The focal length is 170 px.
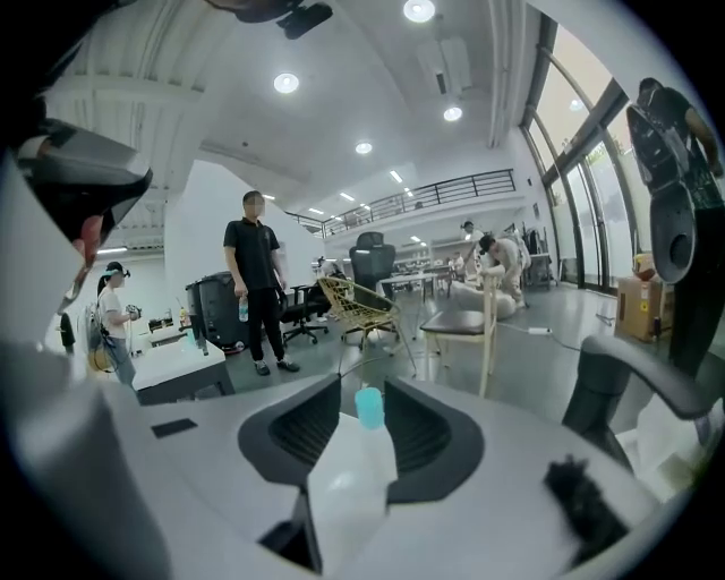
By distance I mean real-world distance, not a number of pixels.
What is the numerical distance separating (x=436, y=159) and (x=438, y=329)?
21.083ft

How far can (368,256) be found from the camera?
155.8cm

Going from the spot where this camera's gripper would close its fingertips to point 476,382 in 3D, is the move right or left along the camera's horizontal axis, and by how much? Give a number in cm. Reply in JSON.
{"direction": "right", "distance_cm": 67.8}

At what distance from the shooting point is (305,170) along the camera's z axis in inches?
224.67

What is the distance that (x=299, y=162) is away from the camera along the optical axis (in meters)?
5.193

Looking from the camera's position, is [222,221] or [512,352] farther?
[222,221]

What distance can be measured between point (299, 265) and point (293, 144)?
13.554 ft

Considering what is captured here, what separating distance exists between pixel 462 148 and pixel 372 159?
317.3 centimetres

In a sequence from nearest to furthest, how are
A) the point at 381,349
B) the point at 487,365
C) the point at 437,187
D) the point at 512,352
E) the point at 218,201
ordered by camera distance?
the point at 487,365, the point at 512,352, the point at 381,349, the point at 218,201, the point at 437,187

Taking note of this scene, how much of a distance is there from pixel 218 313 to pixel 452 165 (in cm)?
703.4

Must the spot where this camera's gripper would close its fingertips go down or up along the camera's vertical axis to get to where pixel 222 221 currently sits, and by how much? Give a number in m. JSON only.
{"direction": "up", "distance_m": 1.381}

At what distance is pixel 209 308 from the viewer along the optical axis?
5.671ft

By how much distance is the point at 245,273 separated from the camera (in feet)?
3.993

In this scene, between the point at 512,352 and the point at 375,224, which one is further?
the point at 375,224

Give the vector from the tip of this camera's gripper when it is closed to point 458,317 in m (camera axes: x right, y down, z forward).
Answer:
(0.521, 0.091, 0.771)

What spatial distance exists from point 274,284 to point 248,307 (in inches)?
11.66

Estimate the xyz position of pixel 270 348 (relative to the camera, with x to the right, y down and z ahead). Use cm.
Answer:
(-120.3, 70.8, 191.1)

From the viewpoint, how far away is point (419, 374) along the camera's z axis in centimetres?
107.2

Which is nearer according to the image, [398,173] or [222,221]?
[222,221]

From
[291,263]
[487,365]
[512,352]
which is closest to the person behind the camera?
[487,365]

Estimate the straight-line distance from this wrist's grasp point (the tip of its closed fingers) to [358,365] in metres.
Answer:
1.330

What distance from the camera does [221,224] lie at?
2477mm

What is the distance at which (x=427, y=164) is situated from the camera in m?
4.893

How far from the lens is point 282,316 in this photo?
1873 millimetres

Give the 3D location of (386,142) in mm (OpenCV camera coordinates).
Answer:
(700, -5089, 4653)

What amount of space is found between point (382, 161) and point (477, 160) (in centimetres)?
326.1

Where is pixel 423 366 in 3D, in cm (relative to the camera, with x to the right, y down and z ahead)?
(42.0, 55.2, 116.5)
